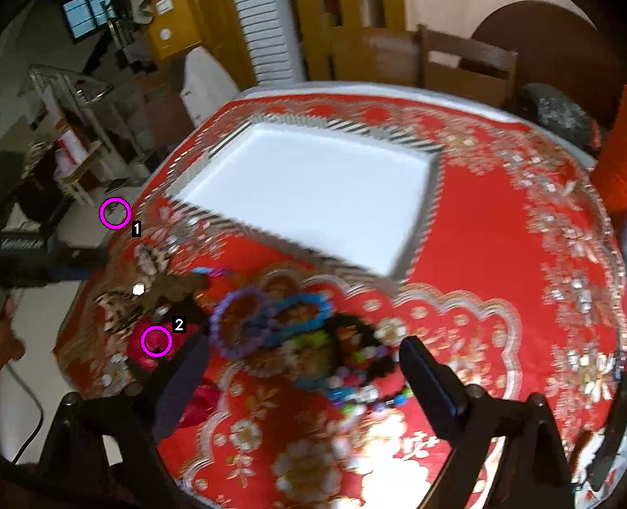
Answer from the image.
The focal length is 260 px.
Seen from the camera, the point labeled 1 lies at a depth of 167.0 centimeters.
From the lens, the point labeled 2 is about 17.6 centimeters away.
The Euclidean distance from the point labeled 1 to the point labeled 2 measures 220.1 centimeters.
